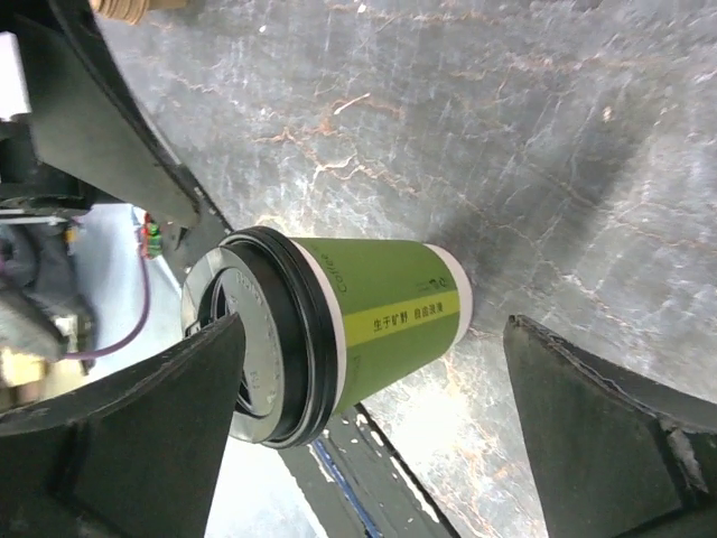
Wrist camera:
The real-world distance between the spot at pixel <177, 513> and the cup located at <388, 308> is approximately 11.3 centimeters.
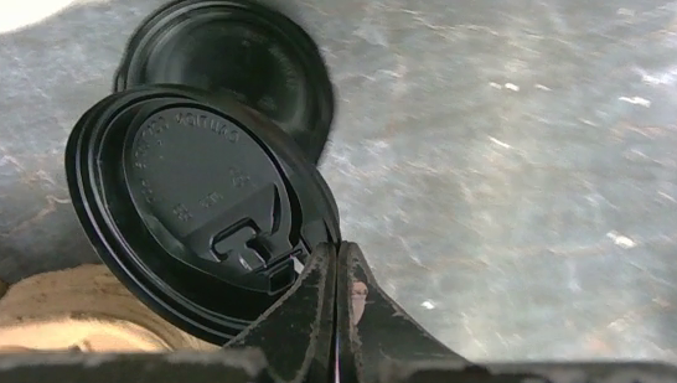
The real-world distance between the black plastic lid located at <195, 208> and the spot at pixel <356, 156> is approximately 11.3 centimeters.
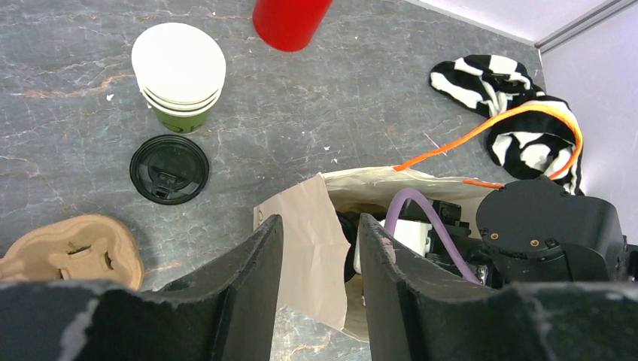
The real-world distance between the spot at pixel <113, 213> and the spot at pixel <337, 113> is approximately 36.3 centimeters.
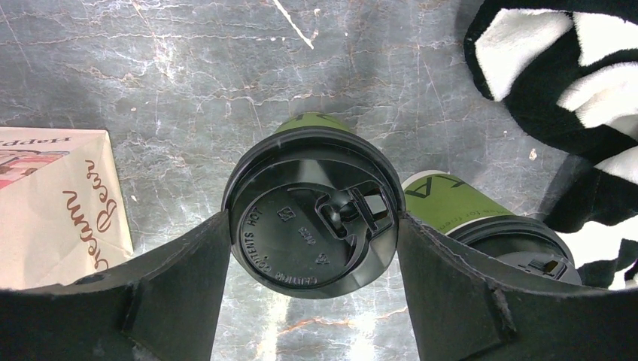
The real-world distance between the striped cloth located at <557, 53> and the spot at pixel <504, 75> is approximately 3.1 centimeters.
